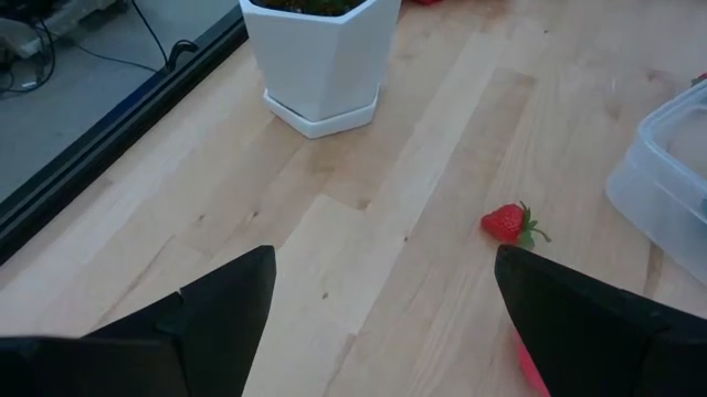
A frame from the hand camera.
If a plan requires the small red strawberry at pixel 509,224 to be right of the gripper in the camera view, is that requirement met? yes
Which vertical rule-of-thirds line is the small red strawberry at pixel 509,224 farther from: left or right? left
